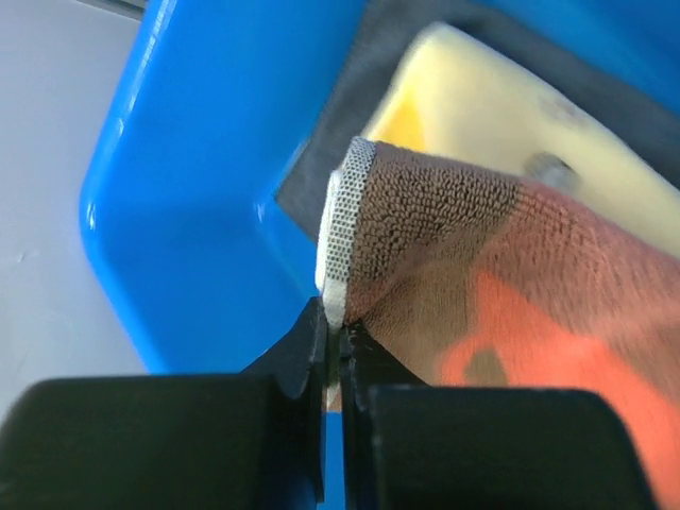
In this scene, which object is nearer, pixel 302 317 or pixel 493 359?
pixel 302 317

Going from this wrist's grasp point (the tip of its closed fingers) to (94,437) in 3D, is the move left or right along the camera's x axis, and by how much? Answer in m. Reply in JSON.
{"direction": "left", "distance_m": 0.017}

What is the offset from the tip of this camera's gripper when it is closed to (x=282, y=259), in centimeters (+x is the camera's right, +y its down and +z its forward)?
(-4.3, -1.9, 16.8)

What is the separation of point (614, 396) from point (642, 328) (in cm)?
2.8

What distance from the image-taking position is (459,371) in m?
0.169

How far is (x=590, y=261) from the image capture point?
0.147 metres

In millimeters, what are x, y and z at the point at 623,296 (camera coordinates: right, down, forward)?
(100, 14, 146)

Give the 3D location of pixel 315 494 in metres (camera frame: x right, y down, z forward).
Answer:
(-0.005, 0.045, 0.078)

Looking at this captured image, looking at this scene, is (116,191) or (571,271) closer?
(571,271)

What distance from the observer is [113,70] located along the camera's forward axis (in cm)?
27.5

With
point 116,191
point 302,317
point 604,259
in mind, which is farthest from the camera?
point 116,191

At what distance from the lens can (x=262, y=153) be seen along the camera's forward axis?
0.278 meters

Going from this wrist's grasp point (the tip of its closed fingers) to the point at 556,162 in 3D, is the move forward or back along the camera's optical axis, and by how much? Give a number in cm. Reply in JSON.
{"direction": "forward", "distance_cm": 2.3}

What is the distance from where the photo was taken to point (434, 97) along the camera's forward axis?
0.196m

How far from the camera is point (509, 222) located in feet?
0.478

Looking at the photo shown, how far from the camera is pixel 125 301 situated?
0.809 ft

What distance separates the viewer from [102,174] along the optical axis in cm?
22.8

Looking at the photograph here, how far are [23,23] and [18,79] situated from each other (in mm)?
32

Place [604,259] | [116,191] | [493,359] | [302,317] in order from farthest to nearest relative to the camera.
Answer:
[116,191]
[493,359]
[604,259]
[302,317]

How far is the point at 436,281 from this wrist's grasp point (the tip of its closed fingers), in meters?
0.039

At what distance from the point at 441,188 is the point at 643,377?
0.101m

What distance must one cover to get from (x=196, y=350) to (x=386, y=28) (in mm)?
210

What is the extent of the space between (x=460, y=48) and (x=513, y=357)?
13.8 cm

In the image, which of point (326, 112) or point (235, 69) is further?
point (326, 112)

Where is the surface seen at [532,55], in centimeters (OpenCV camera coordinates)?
(8.8, -9.3, 18.8)

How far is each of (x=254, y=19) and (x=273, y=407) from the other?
0.208m

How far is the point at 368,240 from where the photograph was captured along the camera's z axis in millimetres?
125
